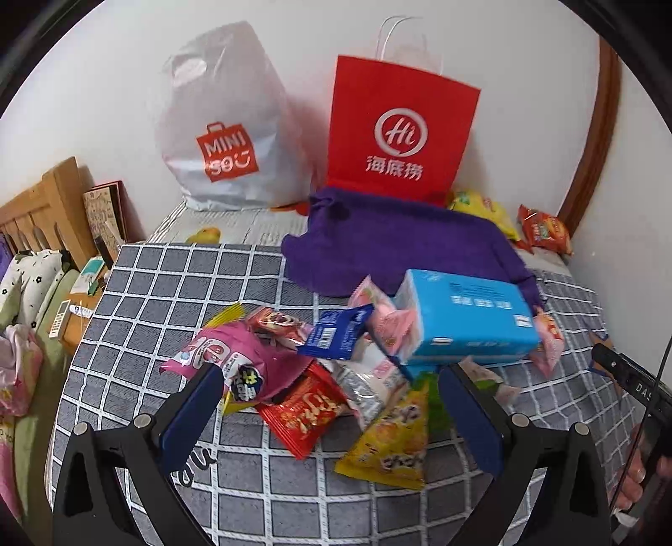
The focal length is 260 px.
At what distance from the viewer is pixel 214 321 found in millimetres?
207

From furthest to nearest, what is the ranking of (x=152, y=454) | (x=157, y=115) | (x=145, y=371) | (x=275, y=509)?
(x=157, y=115)
(x=145, y=371)
(x=275, y=509)
(x=152, y=454)

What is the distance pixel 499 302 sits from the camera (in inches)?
9.23

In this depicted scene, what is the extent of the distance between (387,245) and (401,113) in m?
0.216

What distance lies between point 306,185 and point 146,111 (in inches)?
17.73

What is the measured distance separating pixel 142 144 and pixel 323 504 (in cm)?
74.8

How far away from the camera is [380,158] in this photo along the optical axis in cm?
38.2

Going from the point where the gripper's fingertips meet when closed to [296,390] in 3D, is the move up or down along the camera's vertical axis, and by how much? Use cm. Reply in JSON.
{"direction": "down", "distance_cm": 4.4}

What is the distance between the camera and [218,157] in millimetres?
339

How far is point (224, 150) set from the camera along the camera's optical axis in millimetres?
333

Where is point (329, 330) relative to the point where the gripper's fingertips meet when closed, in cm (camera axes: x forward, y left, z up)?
(9.5, 0.2, 0.1)

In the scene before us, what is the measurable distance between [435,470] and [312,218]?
0.341 metres

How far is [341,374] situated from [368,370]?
0.023 m

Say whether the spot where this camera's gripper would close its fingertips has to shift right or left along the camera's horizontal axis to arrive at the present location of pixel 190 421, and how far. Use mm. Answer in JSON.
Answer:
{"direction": "left", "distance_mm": 49}

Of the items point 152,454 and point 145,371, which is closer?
point 152,454

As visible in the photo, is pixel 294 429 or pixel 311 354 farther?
pixel 311 354

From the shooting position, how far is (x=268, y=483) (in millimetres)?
154

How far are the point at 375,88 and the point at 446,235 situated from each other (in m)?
0.273

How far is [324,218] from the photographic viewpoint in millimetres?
352

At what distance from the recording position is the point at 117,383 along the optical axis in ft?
0.582

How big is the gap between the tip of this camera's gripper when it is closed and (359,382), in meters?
0.086

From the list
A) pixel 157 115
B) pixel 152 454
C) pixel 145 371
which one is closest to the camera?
pixel 152 454

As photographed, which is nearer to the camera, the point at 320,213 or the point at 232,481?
the point at 232,481

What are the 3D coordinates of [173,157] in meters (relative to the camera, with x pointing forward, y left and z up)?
(0.333, 0.268, 0.228)

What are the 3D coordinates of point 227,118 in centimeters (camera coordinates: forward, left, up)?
(28.3, 14.7, 24.6)

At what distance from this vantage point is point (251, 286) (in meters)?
0.290

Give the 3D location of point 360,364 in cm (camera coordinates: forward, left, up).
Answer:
(21.4, -2.5, -6.2)
